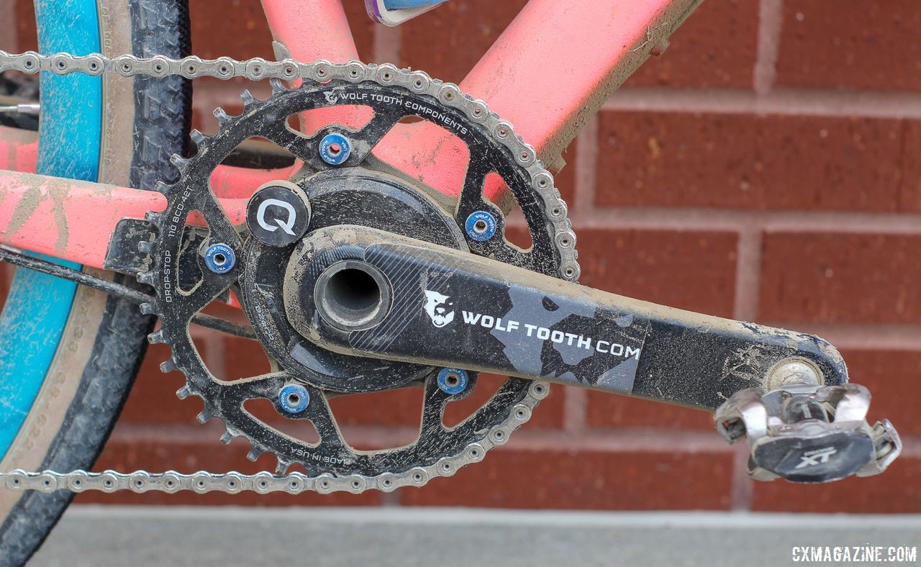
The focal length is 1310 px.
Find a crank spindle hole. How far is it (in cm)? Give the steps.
Pixel: (352, 296)
Edges: (315, 288), (390, 303)
Span in pixels = sqrt((390 - 315)**2 + (303 - 288)**2) = 76 px
Real span ~ 2.9 cm
Distance = focal length * real span / span in pixels = 1310 * 2.9 / 76 = 50.0 cm
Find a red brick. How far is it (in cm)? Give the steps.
Pixel: (585, 481)
Edges: (400, 494), (731, 478)
Span in pixels = sqrt((731 - 400)**2 + (494 - 478)**2) = 331 px
Real span ~ 19.9 cm
Distance = focal length * real span / span in pixels = 1310 * 19.9 / 331 = 78.8 cm
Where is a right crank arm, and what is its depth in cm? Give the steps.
Pixel: (583, 346)
Edges: (247, 263), (896, 434)
Span in pixels = sqrt((896 - 247)**2 + (434 - 263)**2) = 671 px
Real span ~ 25.8 cm
Distance = focal length * real span / span in pixels = 1310 * 25.8 / 671 = 50.4 cm
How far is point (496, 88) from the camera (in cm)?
52.4
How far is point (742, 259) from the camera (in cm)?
75.2
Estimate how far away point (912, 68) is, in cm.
72.2
